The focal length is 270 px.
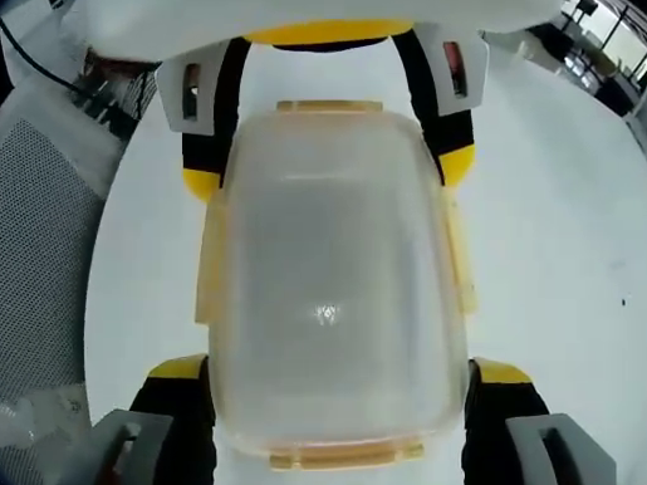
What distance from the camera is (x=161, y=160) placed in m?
0.215

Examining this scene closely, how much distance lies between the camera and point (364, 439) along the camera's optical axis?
8.7 cm

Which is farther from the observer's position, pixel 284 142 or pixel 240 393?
pixel 284 142

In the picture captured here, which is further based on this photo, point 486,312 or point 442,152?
point 486,312

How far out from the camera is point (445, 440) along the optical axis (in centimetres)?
13.5

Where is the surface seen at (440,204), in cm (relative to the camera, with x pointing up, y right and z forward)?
(1.9, 5.8, 12.2)

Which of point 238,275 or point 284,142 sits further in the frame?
point 284,142

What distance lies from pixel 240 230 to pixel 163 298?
108mm

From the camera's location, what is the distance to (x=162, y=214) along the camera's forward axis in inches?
7.64

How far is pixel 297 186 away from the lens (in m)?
0.126

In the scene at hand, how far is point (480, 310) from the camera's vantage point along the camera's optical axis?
16.9 centimetres

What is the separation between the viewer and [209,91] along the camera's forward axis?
7.8cm

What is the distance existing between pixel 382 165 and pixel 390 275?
0.056 metres

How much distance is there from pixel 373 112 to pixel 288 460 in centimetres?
17.8

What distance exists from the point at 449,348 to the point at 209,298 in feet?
0.346

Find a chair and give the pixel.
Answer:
(16, 265)

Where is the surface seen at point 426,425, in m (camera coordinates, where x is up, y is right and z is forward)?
(-0.079, 0.044, 0.089)

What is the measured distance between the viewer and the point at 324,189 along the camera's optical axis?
0.126 m
